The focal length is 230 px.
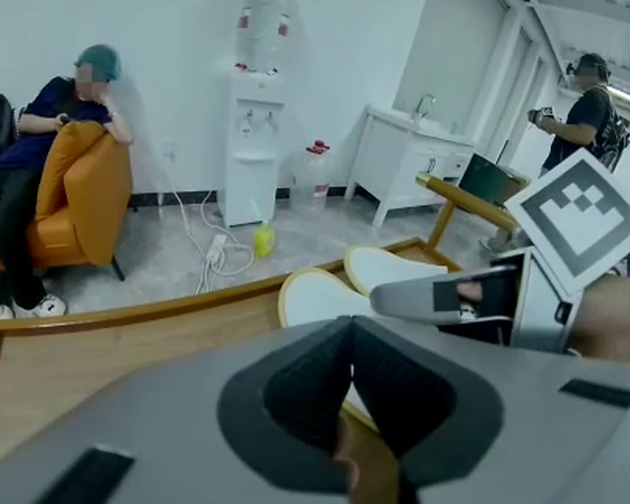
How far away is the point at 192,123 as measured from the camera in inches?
45.20

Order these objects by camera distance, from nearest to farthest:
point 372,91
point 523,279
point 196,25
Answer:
point 523,279, point 196,25, point 372,91

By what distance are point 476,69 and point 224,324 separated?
10.221 ft

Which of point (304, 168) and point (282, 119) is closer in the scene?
point (282, 119)

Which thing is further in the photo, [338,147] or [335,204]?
[335,204]

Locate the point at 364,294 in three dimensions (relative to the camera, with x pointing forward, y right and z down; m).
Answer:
(0.308, 0.064, 0.057)

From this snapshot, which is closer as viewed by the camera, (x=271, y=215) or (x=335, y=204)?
(x=271, y=215)

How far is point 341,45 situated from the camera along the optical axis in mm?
1123

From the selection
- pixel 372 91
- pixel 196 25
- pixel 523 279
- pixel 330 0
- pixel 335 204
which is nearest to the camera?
pixel 523 279

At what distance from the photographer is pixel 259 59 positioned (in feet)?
2.922

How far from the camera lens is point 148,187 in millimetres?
1291

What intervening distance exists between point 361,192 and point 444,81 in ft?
4.583

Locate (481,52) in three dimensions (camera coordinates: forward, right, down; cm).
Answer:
(156.9, 179.2, -211.2)

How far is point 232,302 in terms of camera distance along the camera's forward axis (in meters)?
0.276

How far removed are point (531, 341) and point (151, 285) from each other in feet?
4.042

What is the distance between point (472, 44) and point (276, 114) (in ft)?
7.547

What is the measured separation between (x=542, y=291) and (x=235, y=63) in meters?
1.366

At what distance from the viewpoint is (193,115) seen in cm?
112.2

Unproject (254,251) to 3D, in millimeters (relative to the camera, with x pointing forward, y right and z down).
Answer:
(1292, -331, 1)

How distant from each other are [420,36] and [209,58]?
1.642 metres

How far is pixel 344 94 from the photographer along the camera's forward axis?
53.93 inches

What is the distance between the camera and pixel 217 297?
264 mm

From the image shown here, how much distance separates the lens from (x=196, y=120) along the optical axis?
3.763ft
